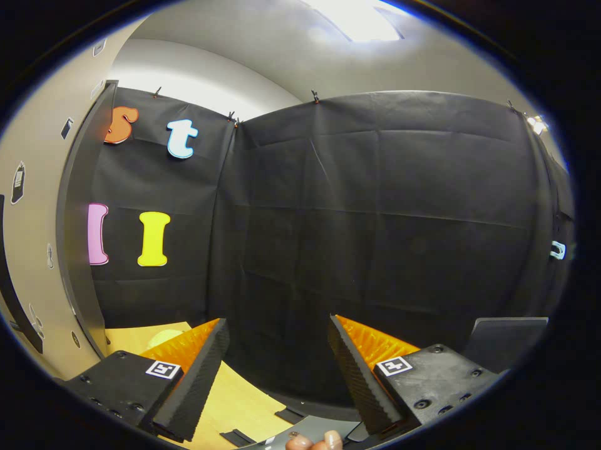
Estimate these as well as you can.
I want to know how far the black cloth wall at (x=375, y=219) is from the camera. I need it in metres. Digits only.
0.685
I want to know how far the surface at (x=303, y=80) is from the camera. I need it in metres. Digits only.
1.597
I want to know how far the surface at (x=360, y=251) is from the camera. I need it in metres. Digits only.
0.702
I want to know how far the surface at (x=298, y=297) is from the camera. I need it in metres. Digits only.
0.805
I want to know how far the surface at (x=315, y=222) is from the camera. I need it in metres. Digits only.
0.798
